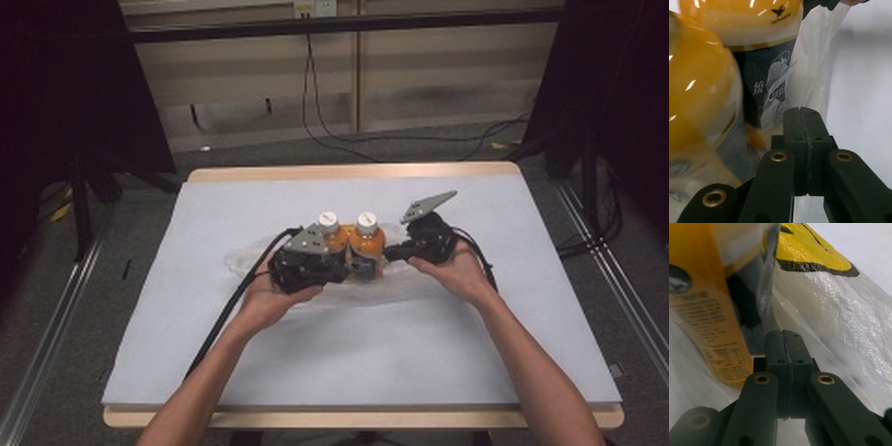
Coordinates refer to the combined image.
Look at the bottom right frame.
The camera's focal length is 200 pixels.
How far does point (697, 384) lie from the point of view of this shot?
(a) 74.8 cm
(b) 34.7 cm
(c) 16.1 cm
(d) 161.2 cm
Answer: c
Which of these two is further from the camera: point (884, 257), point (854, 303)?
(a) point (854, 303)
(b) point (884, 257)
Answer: b
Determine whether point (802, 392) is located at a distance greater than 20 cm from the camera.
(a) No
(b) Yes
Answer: a
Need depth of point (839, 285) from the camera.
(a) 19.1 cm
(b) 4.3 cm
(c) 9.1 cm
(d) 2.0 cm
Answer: a
